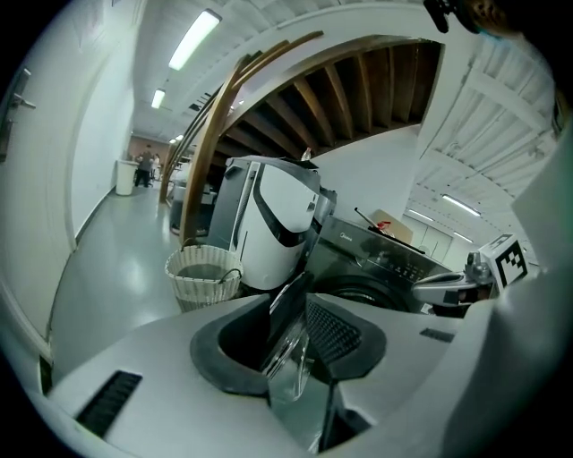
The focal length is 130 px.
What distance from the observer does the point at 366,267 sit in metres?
0.43

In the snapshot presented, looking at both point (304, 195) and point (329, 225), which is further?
point (304, 195)

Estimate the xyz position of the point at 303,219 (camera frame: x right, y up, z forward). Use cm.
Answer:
(9.9, 5.8, 87.1)

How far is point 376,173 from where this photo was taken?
1.54 metres

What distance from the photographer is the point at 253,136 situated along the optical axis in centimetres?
140.2

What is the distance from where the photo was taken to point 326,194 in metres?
1.41

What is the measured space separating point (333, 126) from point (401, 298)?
1886 mm

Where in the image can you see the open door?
[288, 344]

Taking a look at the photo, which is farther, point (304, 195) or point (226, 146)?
point (226, 146)

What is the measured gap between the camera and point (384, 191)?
60.25 inches

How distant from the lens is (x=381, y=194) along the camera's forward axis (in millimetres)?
1553

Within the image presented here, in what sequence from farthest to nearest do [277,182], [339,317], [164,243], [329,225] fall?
[164,243] > [277,182] > [329,225] > [339,317]

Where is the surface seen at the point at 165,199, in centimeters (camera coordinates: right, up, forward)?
(-261.8, 63.4, 227.7)

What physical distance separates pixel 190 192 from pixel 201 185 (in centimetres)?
13.8

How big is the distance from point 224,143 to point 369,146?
1.86m

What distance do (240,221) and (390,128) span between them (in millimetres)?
2184

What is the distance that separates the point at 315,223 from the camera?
142.9 cm

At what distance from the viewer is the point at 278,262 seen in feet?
2.73
